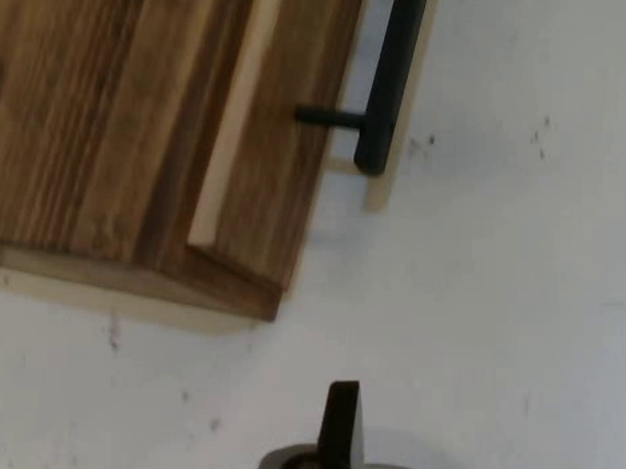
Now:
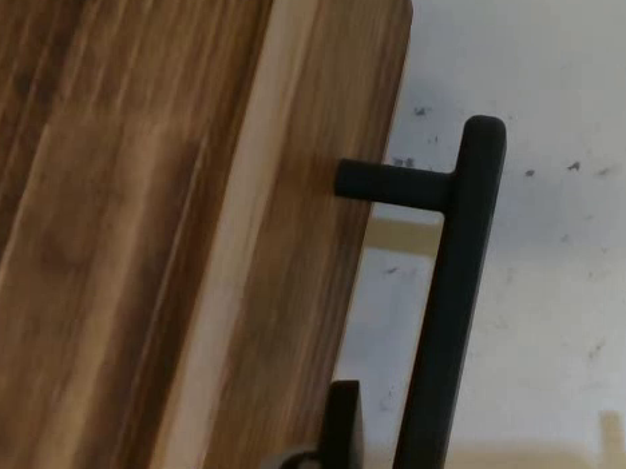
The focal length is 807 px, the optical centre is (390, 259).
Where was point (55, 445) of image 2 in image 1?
[201, 2]
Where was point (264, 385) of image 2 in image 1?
[306, 14]
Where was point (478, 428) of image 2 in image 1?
[438, 89]
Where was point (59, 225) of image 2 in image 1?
out of view
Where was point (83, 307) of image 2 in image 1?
out of view
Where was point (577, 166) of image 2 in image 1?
out of view
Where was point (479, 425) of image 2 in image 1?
[439, 88]
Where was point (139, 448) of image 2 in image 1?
[242, 9]
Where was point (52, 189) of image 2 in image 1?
out of view
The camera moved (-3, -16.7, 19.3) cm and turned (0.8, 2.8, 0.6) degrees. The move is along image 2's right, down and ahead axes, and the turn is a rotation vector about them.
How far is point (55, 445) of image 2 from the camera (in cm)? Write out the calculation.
Match in image 1: (201, 2)
Lens distortion: small
Corrected for the turn = (201, 2) rotated by (-0.8, -2.8, -0.6) degrees = (157, 13)
Disparity in y = 13 - 445 = -432 px
Pixels from centre = 13 - 259 = -246 px
Depth = (focal length * move down - pixels from centre * move ahead) / disparity = (807 * (-16.7) - (-246) * 19.3) / (-432) = (-13476.9 - (-4747.8)) / (-432) = -8729.1 / (-432) = 20.2 cm
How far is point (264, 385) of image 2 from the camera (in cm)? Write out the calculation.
Match in image 1: (306, 14)
Lens distortion: small
Corrected for the turn = (306, 14) rotated by (-0.8, -2.8, -0.6) degrees = (264, 26)
Disparity in y = 26 - 385 = -359 px
Pixels from centre = 26 - 259 = -233 px
Depth = (focal length * move down - pixels from centre * move ahead) / disparity = (807 * (-16.7) - (-233) * 19.3) / (-359) = (-13476.9 - (-4496.9)) / (-359) = -8980 / (-359) = 25.0 cm
